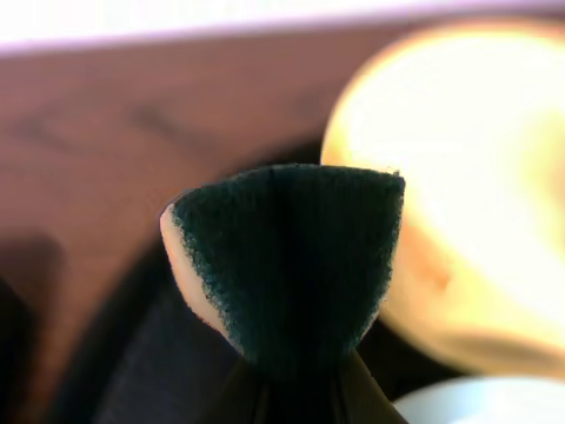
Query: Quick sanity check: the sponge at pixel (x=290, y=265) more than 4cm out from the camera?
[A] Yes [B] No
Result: A
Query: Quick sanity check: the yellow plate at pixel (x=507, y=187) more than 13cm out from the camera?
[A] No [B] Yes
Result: B
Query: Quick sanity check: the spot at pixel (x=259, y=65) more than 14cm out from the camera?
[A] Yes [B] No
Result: A
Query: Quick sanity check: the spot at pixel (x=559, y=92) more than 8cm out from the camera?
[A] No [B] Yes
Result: B
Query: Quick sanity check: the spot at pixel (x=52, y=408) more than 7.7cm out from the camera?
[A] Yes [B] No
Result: A
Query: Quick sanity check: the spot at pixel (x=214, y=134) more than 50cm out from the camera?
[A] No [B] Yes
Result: A
